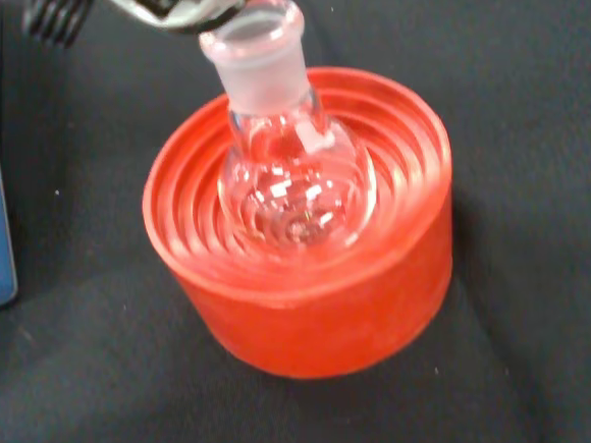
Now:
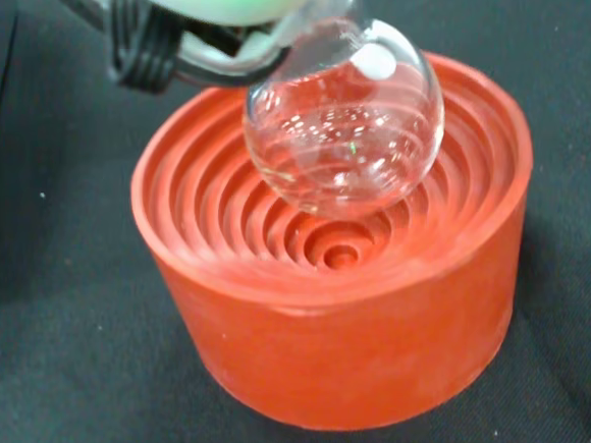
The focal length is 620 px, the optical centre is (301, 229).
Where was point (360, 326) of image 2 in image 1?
[326, 310]
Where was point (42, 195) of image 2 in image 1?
[57, 192]
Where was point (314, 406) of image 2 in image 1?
[298, 363]
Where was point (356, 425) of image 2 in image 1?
[331, 373]
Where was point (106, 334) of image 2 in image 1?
[130, 313]
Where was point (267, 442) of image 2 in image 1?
[266, 390]
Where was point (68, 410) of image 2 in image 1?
[109, 377]
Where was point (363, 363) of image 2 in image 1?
[331, 332]
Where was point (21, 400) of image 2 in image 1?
[71, 371]
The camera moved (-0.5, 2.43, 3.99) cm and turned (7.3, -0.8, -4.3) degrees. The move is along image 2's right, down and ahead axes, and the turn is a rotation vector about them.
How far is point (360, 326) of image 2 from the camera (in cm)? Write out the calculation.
In image 1: (326, 310)
Lens distortion: small
With the camera's turn undone = (326, 310) rotated by (-7.3, 0.8, 4.3) degrees = (326, 394)
Shift in y = 394 - 326 = 68 px
Pixels from centre = 394 - 229 = 165 px
Depth = (focal length × move down - pixels from centre × move ahead) / shift = (620 × 2.43 - 165 × 3.99) / 68 = (1506.6 - 658.35) / 68 = 848.25 / 68 = 12.5 cm
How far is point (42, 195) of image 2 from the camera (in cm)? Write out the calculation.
In image 1: (57, 192)
Lens distortion: small
With the camera's turn undone = (57, 192) rotated by (-7.3, 0.8, 4.3) degrees = (68, 253)
Shift in y = 253 - 195 = 58 px
Pixels from centre = 253 - 229 = 24 px
Depth = (focal length × move down - pixels from centre × move ahead) / shift = (620 × 2.43 - 24 × 3.99) / 58 = (1506.6 - 95.76) / 58 = 1410.84 / 58 = 24.3 cm
